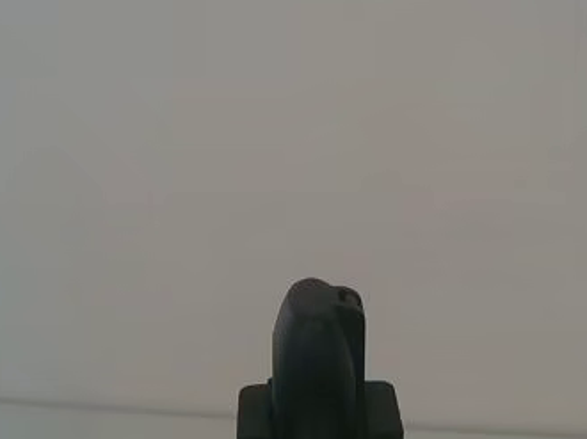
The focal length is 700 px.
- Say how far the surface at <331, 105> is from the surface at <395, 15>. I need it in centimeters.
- 7.9 centimeters
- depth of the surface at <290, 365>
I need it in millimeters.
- 153 millimeters
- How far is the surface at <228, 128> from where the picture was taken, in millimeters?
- 572 millimeters
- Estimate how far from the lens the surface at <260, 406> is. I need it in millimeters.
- 161 millimeters
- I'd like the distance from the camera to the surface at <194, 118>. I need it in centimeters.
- 58.1 centimeters
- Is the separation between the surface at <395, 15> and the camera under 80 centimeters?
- yes
